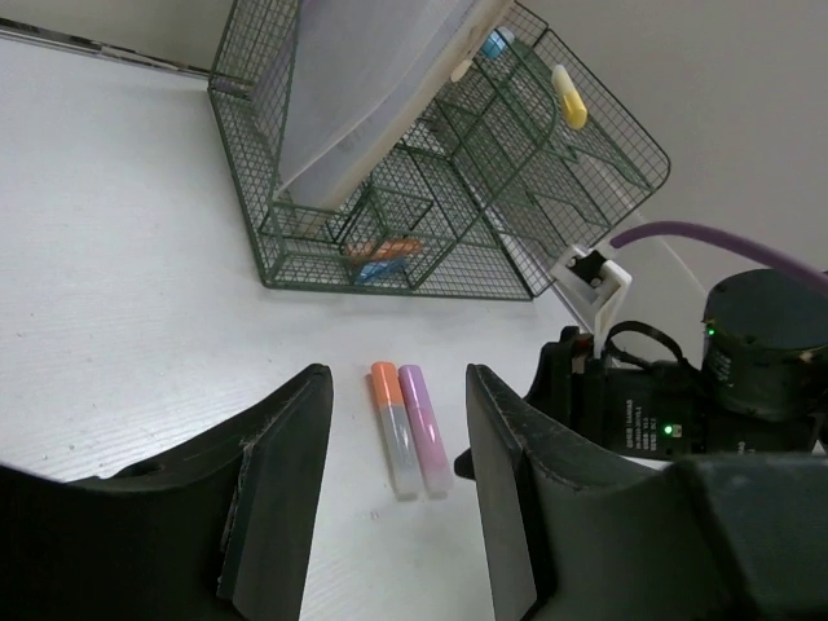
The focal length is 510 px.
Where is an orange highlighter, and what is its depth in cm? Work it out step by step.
Location: (404, 462)
Edges: (383, 362), (410, 498)
Apparent size = √((410 − 383)² + (498 − 362)²) = 139 px
True size ≈ 11.8 cm
Depth = focal length × true size / apparent size = 510 × 11.8 / 139 = 43.3 cm
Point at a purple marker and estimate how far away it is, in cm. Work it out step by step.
Location: (435, 466)
Edges: (409, 365), (443, 497)
Apparent size = √((443 − 409)² + (497 − 365)²) = 136 px
True size ≈ 11.8 cm
Depth = focal length × true size / apparent size = 510 × 11.8 / 136 = 44.2 cm
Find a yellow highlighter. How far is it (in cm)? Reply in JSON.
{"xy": [573, 109], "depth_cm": 51.7}
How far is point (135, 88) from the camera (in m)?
0.52
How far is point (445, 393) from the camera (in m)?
0.50
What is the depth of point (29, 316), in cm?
32.9
